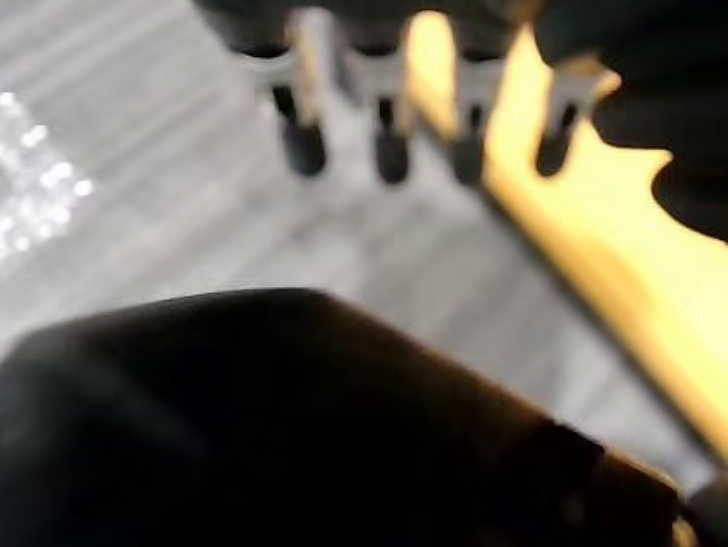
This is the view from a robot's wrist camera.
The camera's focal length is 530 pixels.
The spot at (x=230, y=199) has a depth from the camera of 0.557 metres.
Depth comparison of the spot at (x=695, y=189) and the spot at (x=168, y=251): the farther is the spot at (x=168, y=251).
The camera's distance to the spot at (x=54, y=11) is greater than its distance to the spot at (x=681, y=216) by 0.508 metres.
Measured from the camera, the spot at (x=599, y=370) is 0.539 metres away.
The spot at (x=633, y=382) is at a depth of 0.538 metres.
